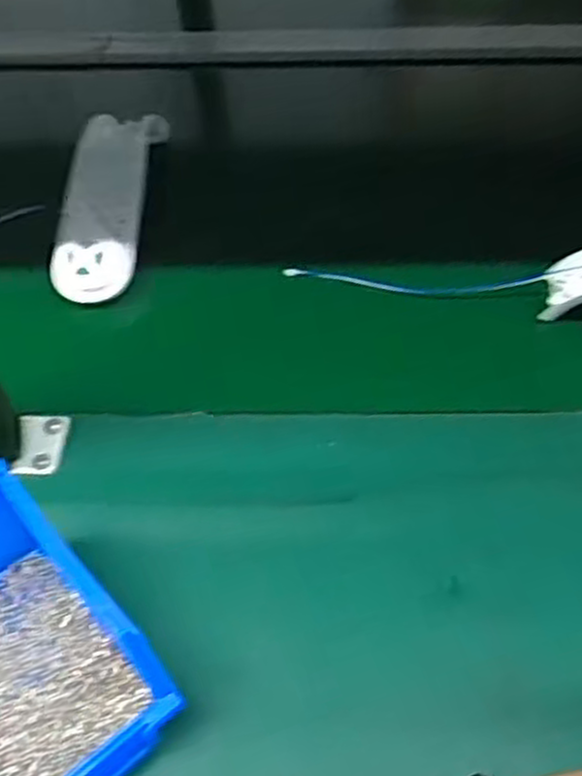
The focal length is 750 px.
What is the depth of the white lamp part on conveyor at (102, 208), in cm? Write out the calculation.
Endpoints: (128, 120), (81, 304)
Physical span ≈ 14.0 cm
Apparent span = √((128 - 81)² + (304 - 120)²) = 190 px
Depth = focal length · physical span / apparent span = 750 · 14.0 / 190 = 55.3 cm
